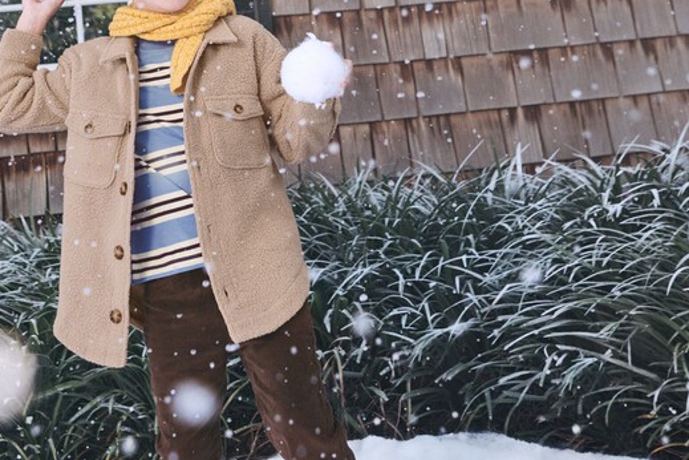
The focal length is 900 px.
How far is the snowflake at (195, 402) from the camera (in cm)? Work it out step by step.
Endpoints: (171, 404), (220, 404)
True span ≈ 8.8 cm
Apparent span = 220 − 171 = 49 px
Depth = focal length × true span ÷ apparent span = 900 × 8.8 ÷ 49 = 161.6 cm
